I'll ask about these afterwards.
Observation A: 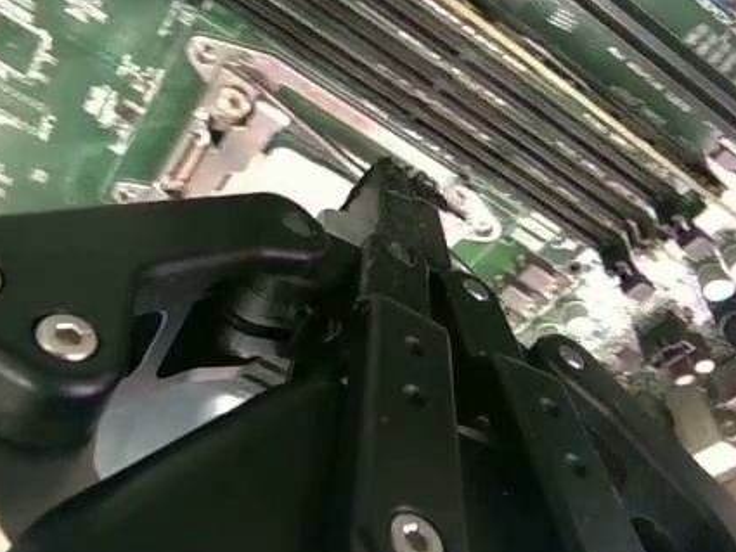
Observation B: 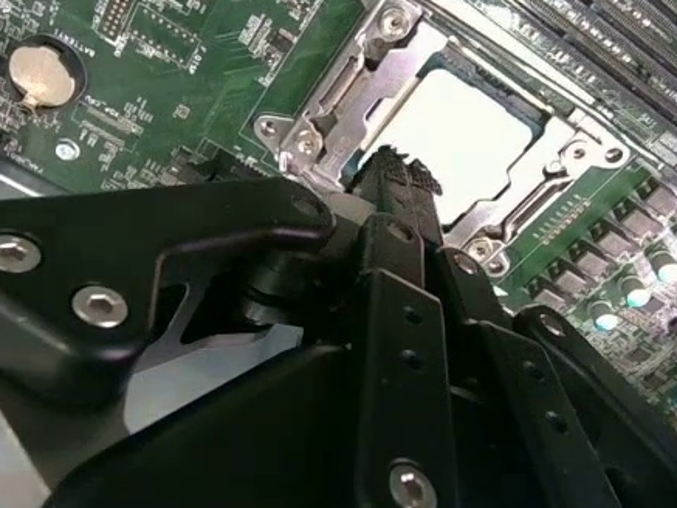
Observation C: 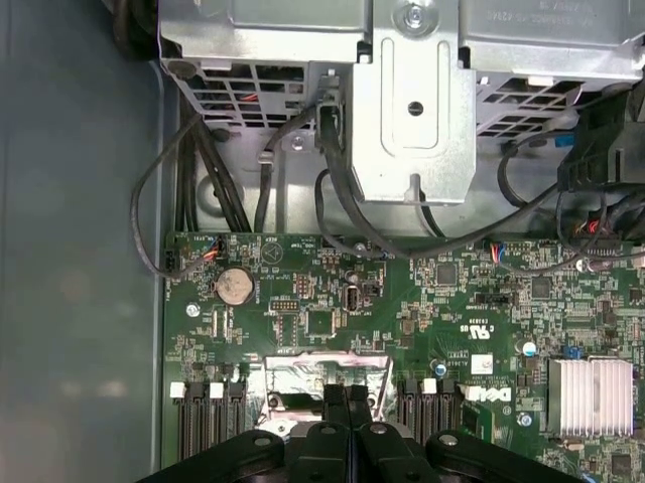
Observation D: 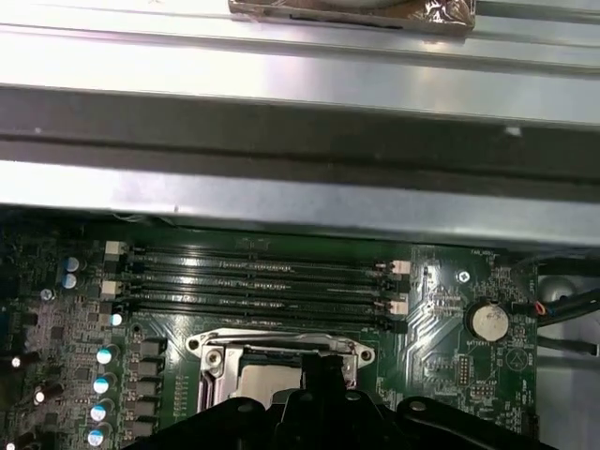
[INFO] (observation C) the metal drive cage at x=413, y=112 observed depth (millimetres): 154
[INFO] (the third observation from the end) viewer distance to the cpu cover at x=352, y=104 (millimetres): 180
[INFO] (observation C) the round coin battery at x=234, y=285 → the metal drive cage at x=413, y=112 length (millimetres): 130
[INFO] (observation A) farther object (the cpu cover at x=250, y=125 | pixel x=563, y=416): cpu cover at x=250, y=125
